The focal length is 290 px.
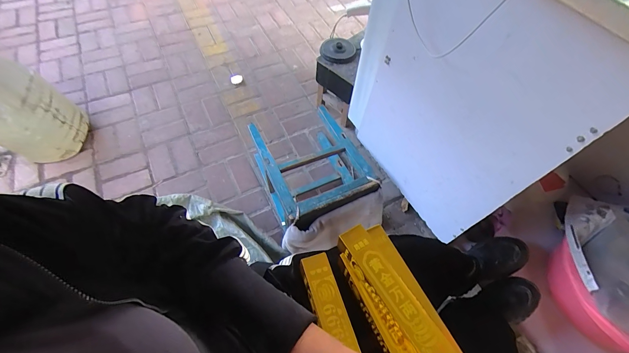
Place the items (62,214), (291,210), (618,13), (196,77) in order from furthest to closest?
(196,77) > (291,210) > (618,13) > (62,214)

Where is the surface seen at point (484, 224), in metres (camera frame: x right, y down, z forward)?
(0.588, 0.165, 1.010)

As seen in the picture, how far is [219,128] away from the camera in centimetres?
139.7

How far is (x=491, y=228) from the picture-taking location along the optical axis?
1.010m

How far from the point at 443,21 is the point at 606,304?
0.798 metres

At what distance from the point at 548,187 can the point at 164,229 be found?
50.41 inches

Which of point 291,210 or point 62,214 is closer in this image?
point 62,214

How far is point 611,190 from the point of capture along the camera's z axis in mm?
1043

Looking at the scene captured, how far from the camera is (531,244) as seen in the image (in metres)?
1.024

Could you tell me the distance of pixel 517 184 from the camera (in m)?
0.636

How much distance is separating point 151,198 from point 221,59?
1.481 meters

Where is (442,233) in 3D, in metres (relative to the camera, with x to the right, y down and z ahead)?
(0.410, 0.183, 0.935)

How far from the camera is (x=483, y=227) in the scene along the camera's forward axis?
3.332 ft

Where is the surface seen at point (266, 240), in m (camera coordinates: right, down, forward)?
(-0.164, 0.219, 1.006)

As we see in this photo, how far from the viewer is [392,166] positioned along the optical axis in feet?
3.570

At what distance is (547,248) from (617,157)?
1.250ft

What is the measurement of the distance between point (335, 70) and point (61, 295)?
1240 millimetres

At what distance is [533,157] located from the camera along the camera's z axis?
0.589 m

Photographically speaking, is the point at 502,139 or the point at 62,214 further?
the point at 502,139

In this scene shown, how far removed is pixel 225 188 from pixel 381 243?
89.1cm

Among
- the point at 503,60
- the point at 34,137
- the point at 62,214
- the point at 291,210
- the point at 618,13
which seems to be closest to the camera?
the point at 62,214

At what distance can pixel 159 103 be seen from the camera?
140.9 cm

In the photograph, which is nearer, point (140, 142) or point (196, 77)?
point (140, 142)
